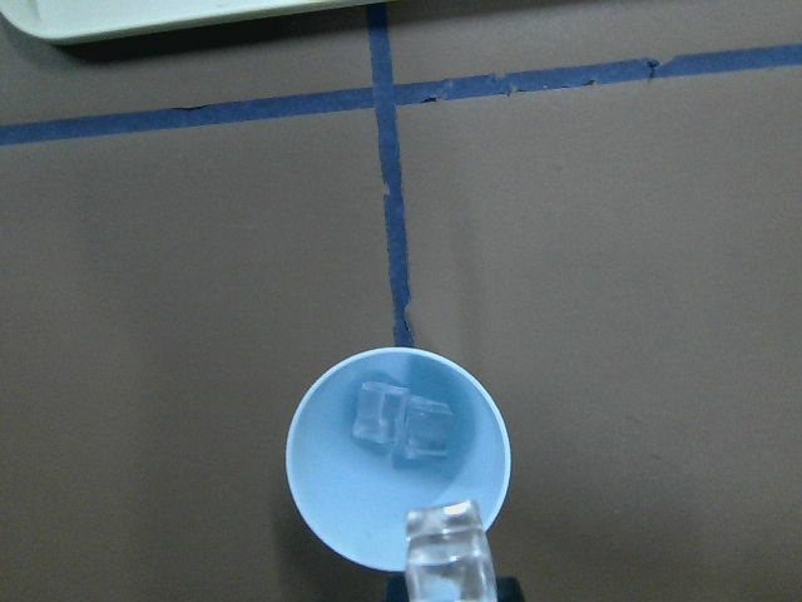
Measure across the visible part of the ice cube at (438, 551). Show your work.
True size ≈ 2.2 cm
Endpoints: (406, 551), (490, 551)
Apparent size = 490 - 406 = 84 px
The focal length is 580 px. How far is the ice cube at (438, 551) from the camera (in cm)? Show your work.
Distance from the camera = focal length × true size / apparent size = 580 × 2.2 / 84 = 15.2 cm
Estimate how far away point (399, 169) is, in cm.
27.7
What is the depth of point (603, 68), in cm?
27.1
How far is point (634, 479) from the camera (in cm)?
27.5
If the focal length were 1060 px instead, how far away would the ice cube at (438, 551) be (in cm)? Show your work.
Distance from the camera = focal length × true size / apparent size = 1060 × 2.2 / 84 = 27.8 cm
